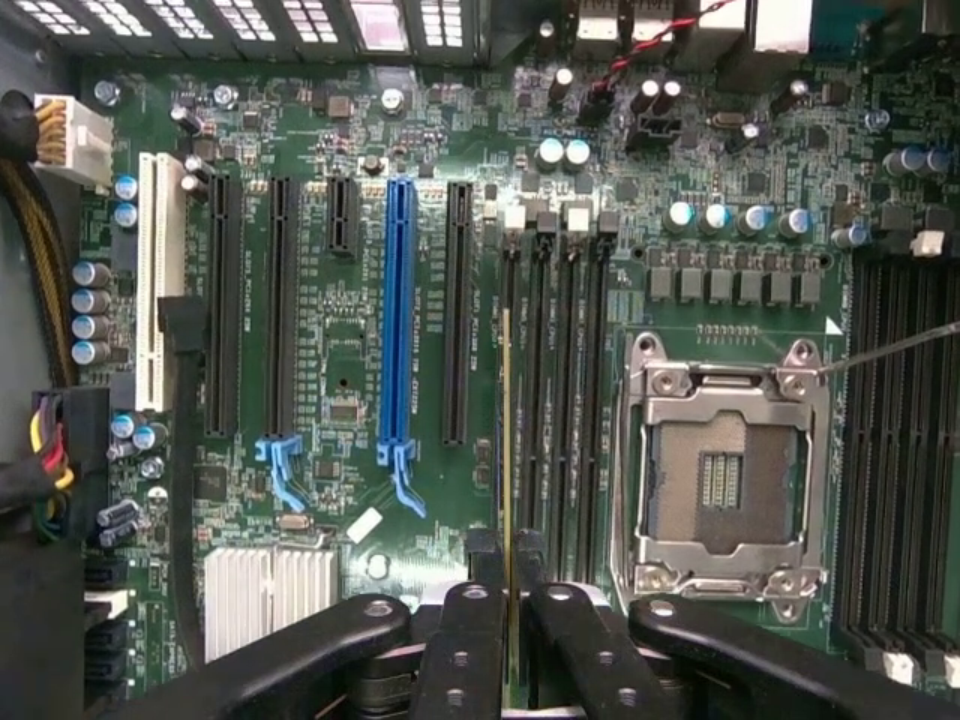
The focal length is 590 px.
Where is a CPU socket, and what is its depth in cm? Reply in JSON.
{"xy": [728, 464], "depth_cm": 20.9}
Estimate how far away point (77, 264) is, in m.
0.200
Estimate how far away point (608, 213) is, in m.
0.190
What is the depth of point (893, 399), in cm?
20.8
